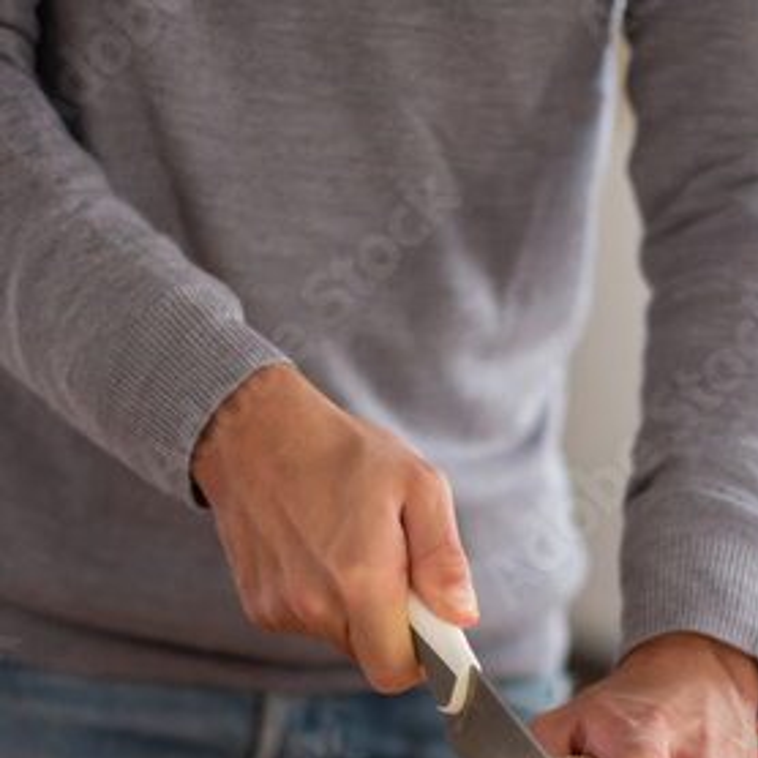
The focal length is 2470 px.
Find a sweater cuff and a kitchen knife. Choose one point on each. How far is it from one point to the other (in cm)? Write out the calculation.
Sweater cuff: at (175, 383), depth ≈ 107.0 cm
Kitchen knife: at (505, 745), depth ≈ 106.7 cm
Offset across the image ≈ 21.2 cm
Depth offset = 107.0 - 106.7 = 0.3 cm
Straight-line distance = √(offset across the image² + depth offset²) = √(21.2² + 0.3²) = 21.2 cm
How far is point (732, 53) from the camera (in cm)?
131.3
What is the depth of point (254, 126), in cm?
129.4
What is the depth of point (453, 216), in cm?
135.4
